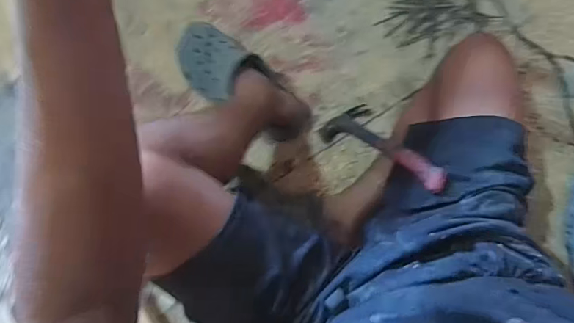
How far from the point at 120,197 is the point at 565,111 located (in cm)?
83.0

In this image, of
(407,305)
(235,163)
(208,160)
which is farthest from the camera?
(235,163)

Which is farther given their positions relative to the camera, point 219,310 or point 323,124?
point 323,124

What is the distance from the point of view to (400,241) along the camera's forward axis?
0.527 metres

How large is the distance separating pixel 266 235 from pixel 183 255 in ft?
0.306

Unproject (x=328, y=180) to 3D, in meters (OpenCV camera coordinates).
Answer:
(0.079, 0.037, 0.830)

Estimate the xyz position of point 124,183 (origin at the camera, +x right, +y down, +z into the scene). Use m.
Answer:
(-0.114, 0.016, 0.307)

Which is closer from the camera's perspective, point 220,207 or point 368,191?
point 220,207

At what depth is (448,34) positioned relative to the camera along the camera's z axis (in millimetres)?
853

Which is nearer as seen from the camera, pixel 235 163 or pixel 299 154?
pixel 235 163

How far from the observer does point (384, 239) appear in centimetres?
55.1

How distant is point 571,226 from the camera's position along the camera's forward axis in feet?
2.364

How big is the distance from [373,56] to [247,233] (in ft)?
1.735

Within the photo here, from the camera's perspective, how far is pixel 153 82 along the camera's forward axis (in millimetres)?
880

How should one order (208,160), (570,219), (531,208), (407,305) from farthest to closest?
1. (531,208)
2. (570,219)
3. (208,160)
4. (407,305)

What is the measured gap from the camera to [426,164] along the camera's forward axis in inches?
25.13

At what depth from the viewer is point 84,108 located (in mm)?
264

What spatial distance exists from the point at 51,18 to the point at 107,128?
75mm

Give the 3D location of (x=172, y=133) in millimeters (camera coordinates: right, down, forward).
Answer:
(-133, -32, 509)

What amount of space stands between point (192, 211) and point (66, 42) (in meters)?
0.239

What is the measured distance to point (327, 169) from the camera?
0.833 meters

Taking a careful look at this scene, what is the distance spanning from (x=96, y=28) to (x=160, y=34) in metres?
0.666

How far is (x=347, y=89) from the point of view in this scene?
0.858 meters
